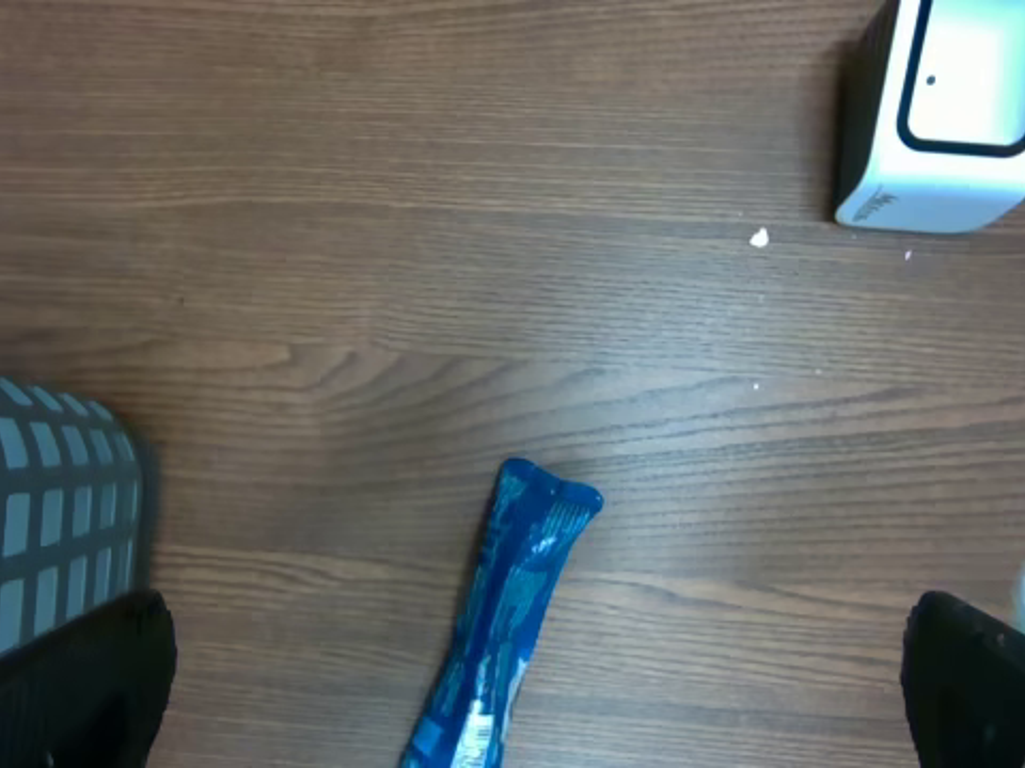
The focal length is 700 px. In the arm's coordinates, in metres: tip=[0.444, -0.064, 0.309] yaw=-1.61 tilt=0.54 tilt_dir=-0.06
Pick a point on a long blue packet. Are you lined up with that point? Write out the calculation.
Long blue packet: at (547, 508)
Going straight down, the gripper lands at: (519, 493)
Error right in the image ≈ 0.015 m
Error up in the image ≈ -0.006 m
Image right, in the arm's axes = (cos(yaw), sin(yaw)) = (cos(-1.61), sin(-1.61)) = (-0.039, -0.999)
Image up, in the arm's axes = (-sin(yaw), cos(yaw)) = (0.999, -0.039)
Move = error right · image right + error up · image up = 0.015 · (-0.039, -0.999) + (-0.006) · (0.999, -0.039) = (-0.007, -0.015) m
Target = tip + move = (0.444, -0.064) + (-0.007, -0.015) = (0.437, -0.079) m
Length of the move = √((-0.007)² + (-0.015)²) = 0.017 m
Lined up (within 0.02 m)? 0.017 < 0.02, so yes
